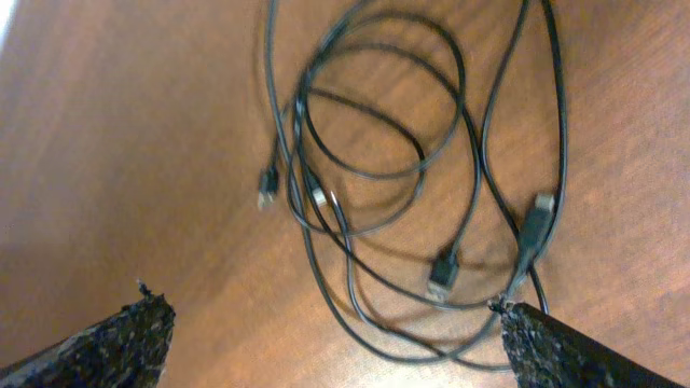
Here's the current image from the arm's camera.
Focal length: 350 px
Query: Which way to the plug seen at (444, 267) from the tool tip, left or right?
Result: Right for the plug seen at (444, 267).
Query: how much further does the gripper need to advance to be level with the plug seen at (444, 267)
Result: Around 0.100 metres to go.
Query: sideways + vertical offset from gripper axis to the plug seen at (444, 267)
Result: Move the gripper 0.061 metres to the right and 0.061 metres down.
